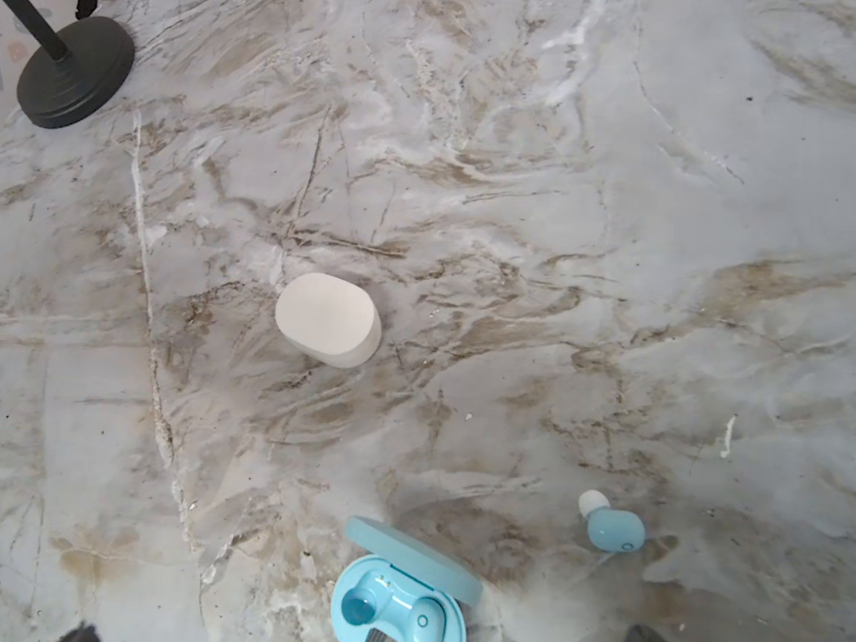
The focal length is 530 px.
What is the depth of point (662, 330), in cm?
25.3
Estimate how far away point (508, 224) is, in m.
0.300
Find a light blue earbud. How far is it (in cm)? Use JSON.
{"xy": [615, 528], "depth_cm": 21.5}
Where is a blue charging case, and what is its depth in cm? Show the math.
Pixel: (384, 617)
Endpoints: (334, 590), (464, 626)
Span in the image = √((464 - 334)² + (626 - 590)²) = 135 px
True span ≈ 5.6 cm
Distance from the camera = focal length · true span / span in the image = 530 · 5.6 / 135 = 22.0 cm
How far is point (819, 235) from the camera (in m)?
0.250
